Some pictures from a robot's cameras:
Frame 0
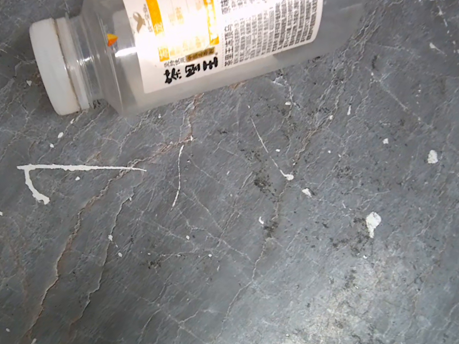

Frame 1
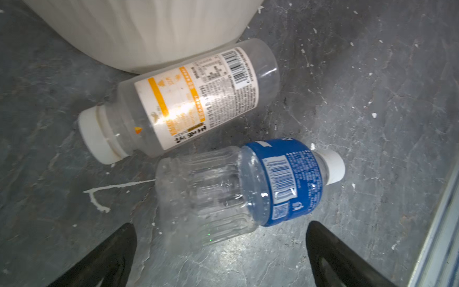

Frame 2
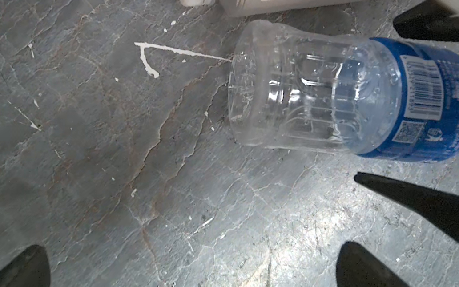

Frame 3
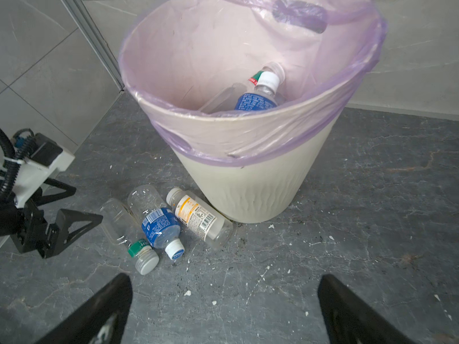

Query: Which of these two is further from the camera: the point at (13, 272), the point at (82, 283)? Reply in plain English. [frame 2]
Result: The point at (82, 283) is farther.
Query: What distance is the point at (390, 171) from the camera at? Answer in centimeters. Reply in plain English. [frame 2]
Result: 22.4 centimeters.
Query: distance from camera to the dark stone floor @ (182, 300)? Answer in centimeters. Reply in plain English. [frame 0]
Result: Maybe 16.4 centimeters.
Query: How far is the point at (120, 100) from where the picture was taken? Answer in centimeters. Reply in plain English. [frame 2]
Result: Roughly 17.6 centimeters from the viewpoint.
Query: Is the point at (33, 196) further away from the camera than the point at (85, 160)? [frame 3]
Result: Nope.
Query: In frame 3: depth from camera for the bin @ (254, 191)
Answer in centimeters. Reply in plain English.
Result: Approximately 25.3 centimeters.
